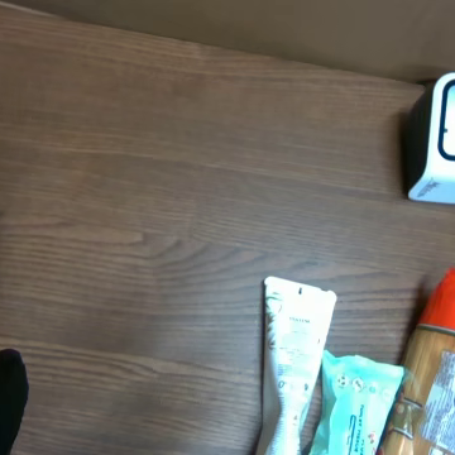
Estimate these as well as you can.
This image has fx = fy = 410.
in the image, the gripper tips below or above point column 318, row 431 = above
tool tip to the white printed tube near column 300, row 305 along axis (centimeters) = 27
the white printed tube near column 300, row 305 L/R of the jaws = right
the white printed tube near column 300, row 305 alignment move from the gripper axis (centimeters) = 7 right, then 18 down
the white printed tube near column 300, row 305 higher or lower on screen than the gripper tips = higher
